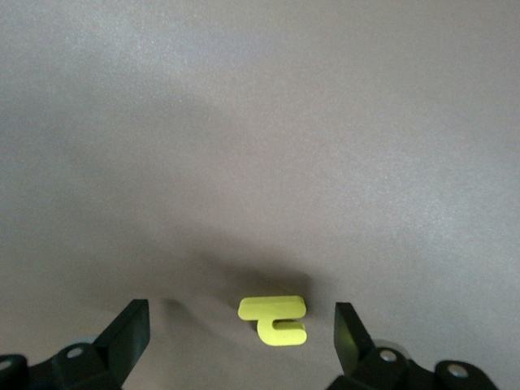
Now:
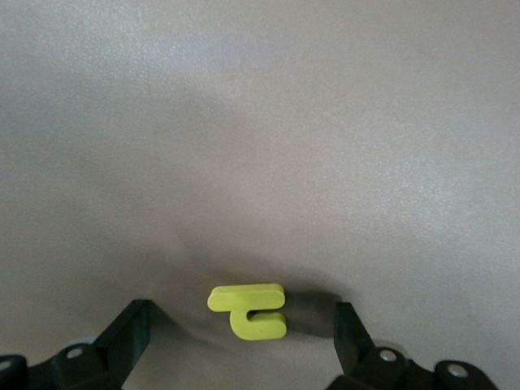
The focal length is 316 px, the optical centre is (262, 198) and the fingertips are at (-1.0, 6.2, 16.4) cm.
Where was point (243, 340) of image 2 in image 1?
[266, 345]
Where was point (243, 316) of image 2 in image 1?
[269, 324]
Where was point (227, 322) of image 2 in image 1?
[253, 329]
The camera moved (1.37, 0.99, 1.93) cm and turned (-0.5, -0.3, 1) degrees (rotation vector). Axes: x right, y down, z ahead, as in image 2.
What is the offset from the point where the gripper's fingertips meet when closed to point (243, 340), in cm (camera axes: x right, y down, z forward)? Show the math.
In image 1: (266, 345)
Lens distortion: small
With the camera's turn undone = (266, 345) rotated by (0.5, 0.3, -1) degrees = (270, 342)
Parallax in x = 270 - 243 = 27 px
Pixels from centre = 270 - 262 = 8 px
Depth = (focal length * move right - pixels from centre * move ahead) / parallax = (316 * 1.37 - 8 * 1.93) / 27 = (432.92 - 15.44) / 27 = 417.48 / 27 = 15.5 cm
Right of the camera = (x - centre x) * depth / focal length = (243 - 262) * 15.5 / 316 = -0.9 cm
Down from the camera = (y - centre y) * depth / focal length = (340 - 198) * 15.5 / 316 = 7.0 cm
From the fingertips = (right, down, depth) - fingertips = (-0.9, 7.0, 15.5) - (-1.0, 6.2, 16.4) = (0.1, 0.8, -0.9) cm
Between the fingers? yes
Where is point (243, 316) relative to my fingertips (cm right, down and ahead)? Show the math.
In image 1: (269, 324)
Lens distortion: small
With the camera's turn undone = (269, 324) rotated by (0.5, 0.3, -1) degrees = (273, 321)
Parallax in x = 273 - 243 = 30 px
Pixels from centre = 273 - 262 = 11 px
Depth = (focal length * move right - pixels from centre * move ahead) / parallax = (316 * 1.37 - 11 * 1.93) / 30 = (432.92 - 21.23) / 30 = 411.69 / 30 = 13.7 cm
Right of the camera = (x - centre x) * depth / focal length = (243 - 262) * 13.7 / 316 = -0.8 cm
Down from the camera = (y - centre y) * depth / focal length = (316 - 198) * 13.7 / 316 = 5.1 cm
From the fingertips = (right, down, depth) - fingertips = (-0.8, 5.1, 13.7) - (-1.0, 6.2, 16.4) = (0.2, -1.1, -2.7) cm
Between the fingers? maybe
